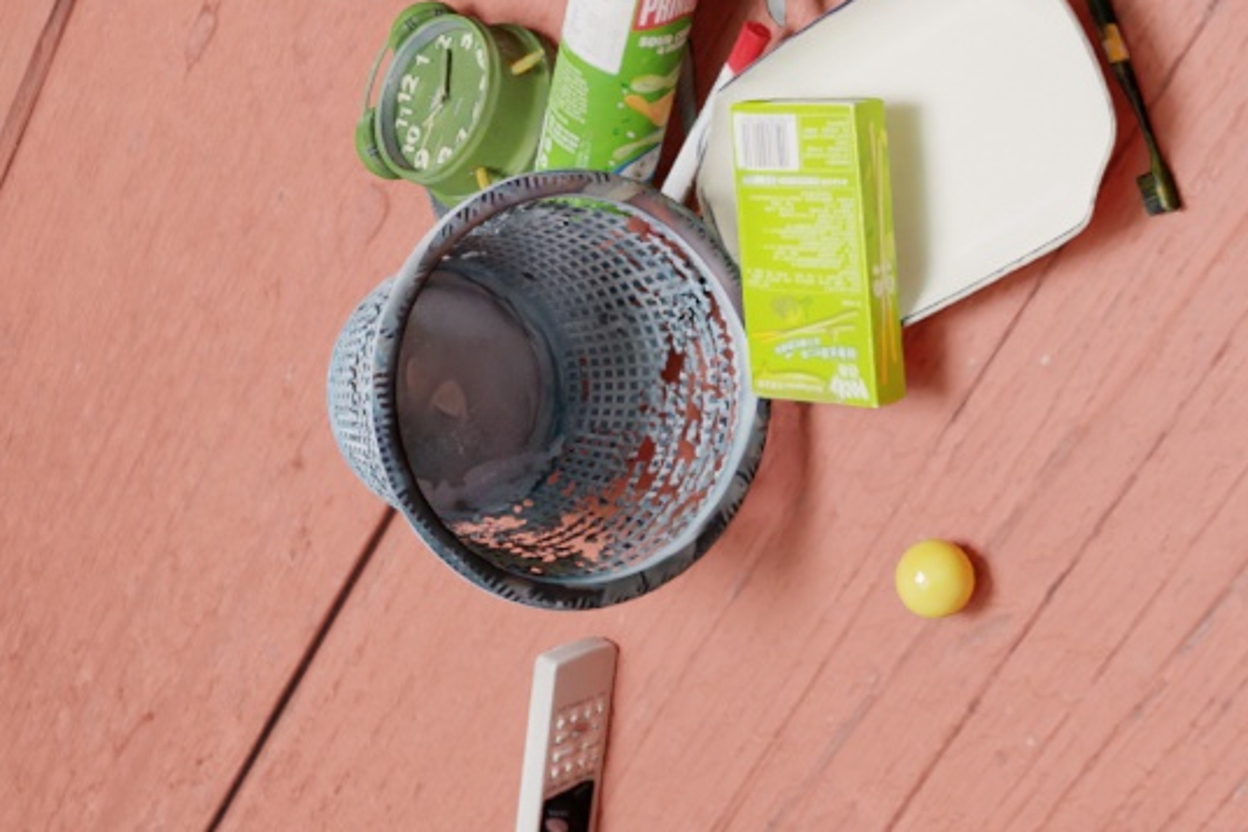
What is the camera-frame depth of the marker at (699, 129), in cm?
117.8
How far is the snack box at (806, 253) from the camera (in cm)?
109.6
